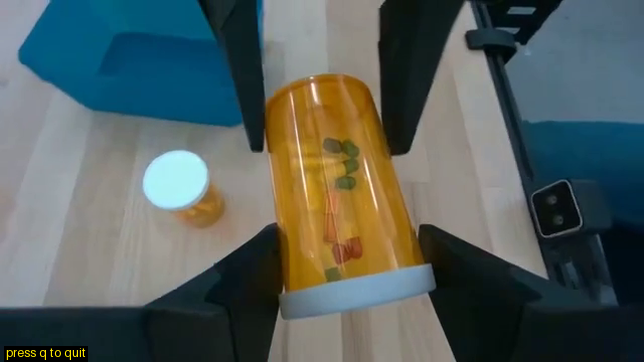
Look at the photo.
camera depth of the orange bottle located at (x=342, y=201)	87 mm.
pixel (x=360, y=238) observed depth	83 mm.
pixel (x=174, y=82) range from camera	258 mm.
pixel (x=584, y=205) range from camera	253 mm.
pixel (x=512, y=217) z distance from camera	302 mm.
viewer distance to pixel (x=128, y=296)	258 mm.
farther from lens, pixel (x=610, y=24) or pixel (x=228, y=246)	Pixel (x=610, y=24).
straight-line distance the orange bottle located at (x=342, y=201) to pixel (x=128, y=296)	250 mm.
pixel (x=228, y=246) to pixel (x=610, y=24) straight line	2183 mm.
